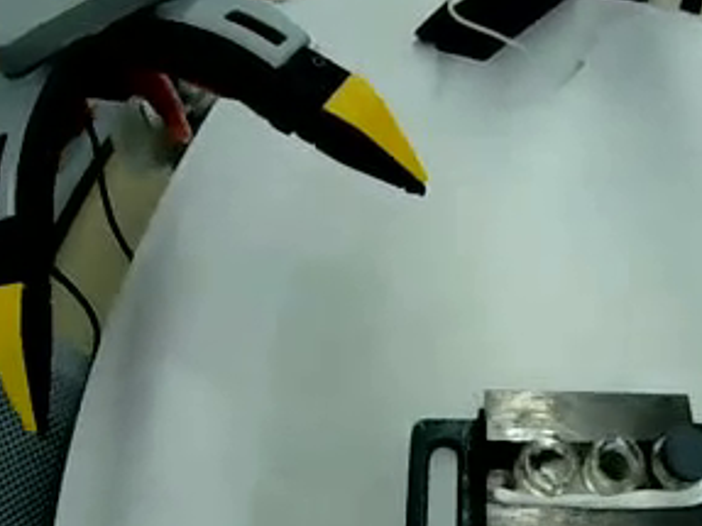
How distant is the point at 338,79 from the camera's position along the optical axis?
0.18 meters

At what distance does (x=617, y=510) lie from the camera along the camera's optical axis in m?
0.14

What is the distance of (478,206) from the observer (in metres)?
0.29

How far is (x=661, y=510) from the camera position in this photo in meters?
0.13

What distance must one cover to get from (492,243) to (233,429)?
0.535ft

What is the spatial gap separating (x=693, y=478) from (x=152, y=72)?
27.0cm

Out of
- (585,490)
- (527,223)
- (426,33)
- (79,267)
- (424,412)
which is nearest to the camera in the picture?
(585,490)

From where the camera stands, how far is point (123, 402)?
24.8cm

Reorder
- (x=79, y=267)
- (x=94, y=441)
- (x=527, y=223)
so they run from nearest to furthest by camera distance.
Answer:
1. (x=94, y=441)
2. (x=527, y=223)
3. (x=79, y=267)

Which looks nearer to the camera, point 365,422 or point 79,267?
point 365,422

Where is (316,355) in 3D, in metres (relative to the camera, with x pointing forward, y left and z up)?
(0.244, 0.017, -0.044)

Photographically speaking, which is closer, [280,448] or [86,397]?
[280,448]

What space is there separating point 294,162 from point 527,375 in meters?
0.21

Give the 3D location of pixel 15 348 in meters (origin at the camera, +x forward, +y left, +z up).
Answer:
(0.137, 0.107, -0.020)

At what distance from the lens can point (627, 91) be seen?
0.36 metres

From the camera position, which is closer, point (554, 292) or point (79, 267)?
point (554, 292)

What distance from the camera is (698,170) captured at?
0.960 feet

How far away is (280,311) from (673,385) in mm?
198

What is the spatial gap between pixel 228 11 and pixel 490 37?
28.9 centimetres

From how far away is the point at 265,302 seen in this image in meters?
0.27

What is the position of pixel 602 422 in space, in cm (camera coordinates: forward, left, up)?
(15.7, -8.6, -5.3)

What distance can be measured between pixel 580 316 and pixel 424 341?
7.8 cm

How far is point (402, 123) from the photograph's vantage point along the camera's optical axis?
0.35m
